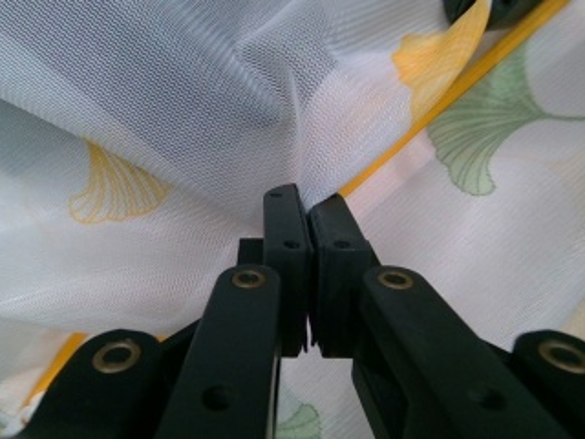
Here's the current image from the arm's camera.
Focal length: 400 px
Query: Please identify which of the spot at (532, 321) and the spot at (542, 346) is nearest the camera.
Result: Should be the spot at (542, 346).
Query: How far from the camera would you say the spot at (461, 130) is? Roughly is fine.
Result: 135 millimetres from the camera.
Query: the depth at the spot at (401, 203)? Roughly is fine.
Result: The camera is 131 millimetres from the spot at (401, 203).
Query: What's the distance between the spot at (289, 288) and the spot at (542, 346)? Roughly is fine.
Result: 45 millimetres
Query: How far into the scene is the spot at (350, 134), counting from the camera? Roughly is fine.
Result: I'd say 121 millimetres.
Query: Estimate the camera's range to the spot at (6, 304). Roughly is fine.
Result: 118 millimetres or so.
